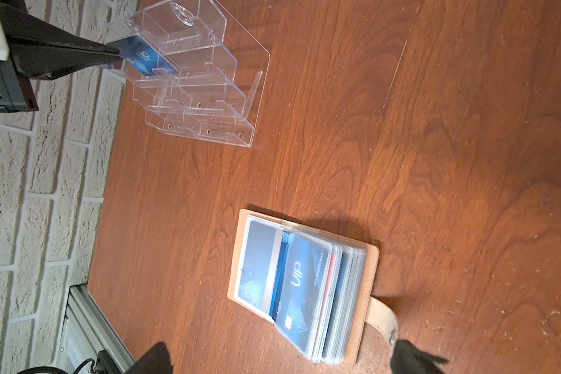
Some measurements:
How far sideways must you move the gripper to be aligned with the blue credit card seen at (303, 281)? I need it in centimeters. Right by 1.7 cm.
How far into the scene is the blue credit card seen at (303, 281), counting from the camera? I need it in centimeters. About 22.0 cm.
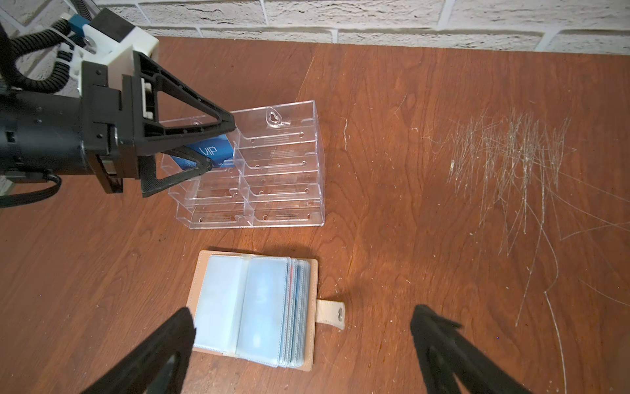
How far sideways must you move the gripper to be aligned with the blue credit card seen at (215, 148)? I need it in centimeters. Left by 10.0 cm.
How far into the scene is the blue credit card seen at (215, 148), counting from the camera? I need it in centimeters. About 24.5 cm.
